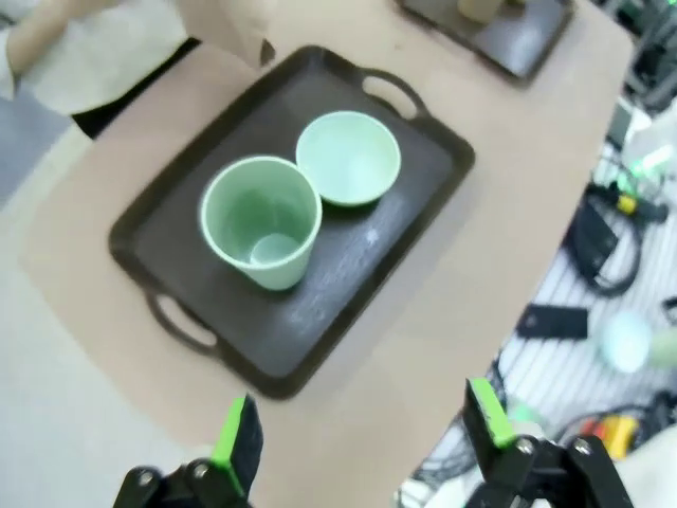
Measured in 3D, the distance from the mint green tumbler at (261, 222) to the mint green bowl at (348, 158) is 0.118 metres.
Measured in 3D, the distance from the desk at (413, 319) to pixel (69, 303) is 0.422 metres.
Measured in 3D, the distance from pixel (197, 475) to pixel (563, 300) is 0.671 metres.
Measured in 3D, the distance from pixel (321, 455) to pixel (424, 410) is 0.126 metres.
Measured in 3D, the distance from pixel (108, 309) to pixel (116, 279) is 0.037 metres.
The distance from the camera to the mint green bowl at (348, 158) comes out to 0.412 metres.
The depth at the desk at (413, 319) is 0.425 metres.
The picture puts pixel (69, 303) at a depth of 0.398 metres.
